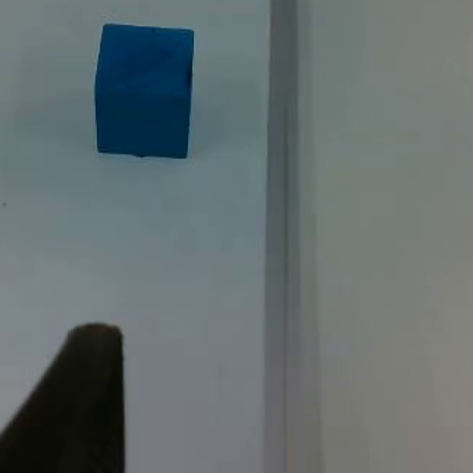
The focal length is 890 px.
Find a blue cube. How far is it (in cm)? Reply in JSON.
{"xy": [147, 62], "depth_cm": 45.5}
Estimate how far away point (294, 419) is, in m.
0.38
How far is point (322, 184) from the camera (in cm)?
46.9
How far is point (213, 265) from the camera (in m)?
0.43
